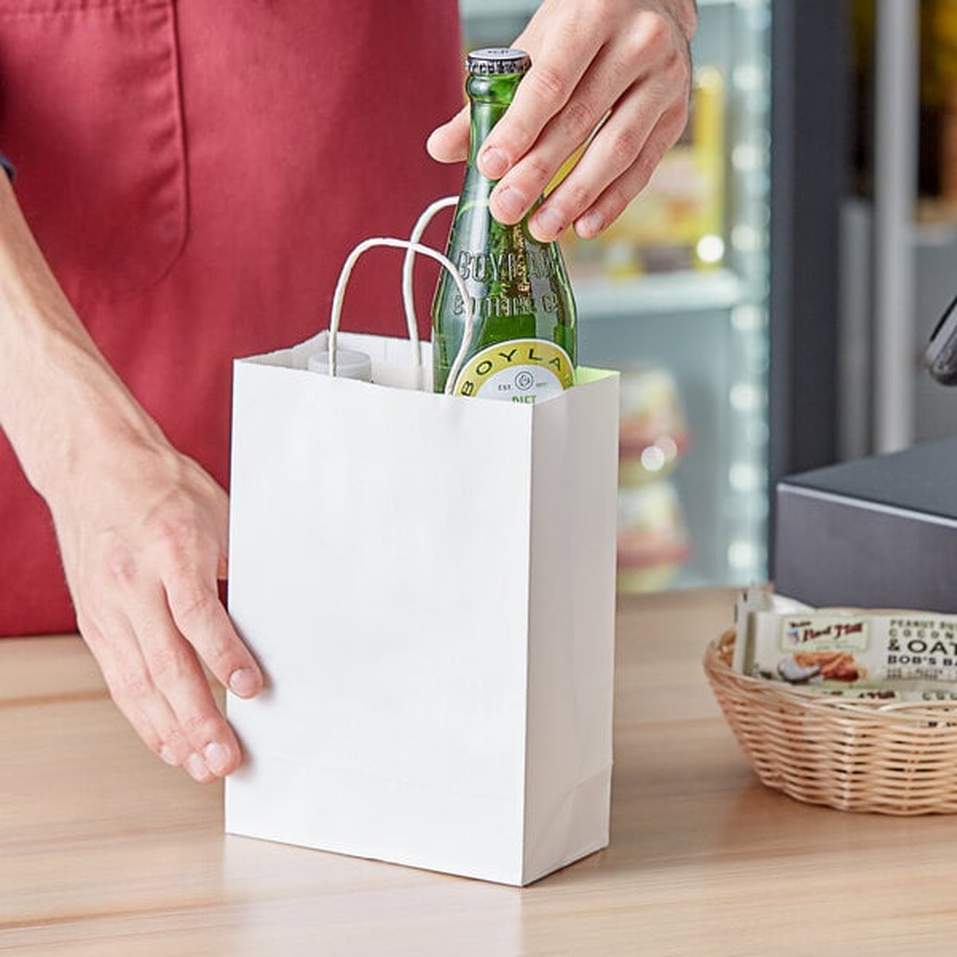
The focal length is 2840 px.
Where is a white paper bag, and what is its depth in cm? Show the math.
Pixel: (423, 614)
Endpoints: (385, 337), (461, 873)
Size in pixels = √((461 - 385)² + (873 - 337)²) = 541 px
Actual size ≈ 24.1 cm
Depth = focal length × actual size / size in pixels = 2840 × 24.1 / 541 = 126.5 cm
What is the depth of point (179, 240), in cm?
174.7
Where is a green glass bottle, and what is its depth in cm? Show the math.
Pixel: (500, 273)
Endpoints: (484, 50), (512, 401)
Size in pixels = √((512 - 484)² + (401 - 50)²) = 352 px
Actual size ≈ 16.2 cm
Depth = focal length × actual size / size in pixels = 2840 × 16.2 / 352 = 130.7 cm
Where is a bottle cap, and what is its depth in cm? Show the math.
Pixel: (343, 364)
Endpoints: (308, 359), (370, 367)
Size in pixels = √((370 - 308)² + (367 - 359)²) = 63 px
Actual size ≈ 2.9 cm
Depth = focal length × actual size / size in pixels = 2840 × 2.9 / 63 = 130.7 cm
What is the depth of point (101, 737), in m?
1.44
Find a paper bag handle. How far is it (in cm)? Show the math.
Pixel: (410, 262)
Endpoints: (417, 362), (436, 200)
Size in pixels = √((436 - 417)² + (362 - 200)²) = 163 px
Actual size ≈ 7.4 cm
Depth = focal length × actual size / size in pixels = 2840 × 7.4 / 163 = 128.9 cm
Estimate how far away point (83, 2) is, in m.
1.68
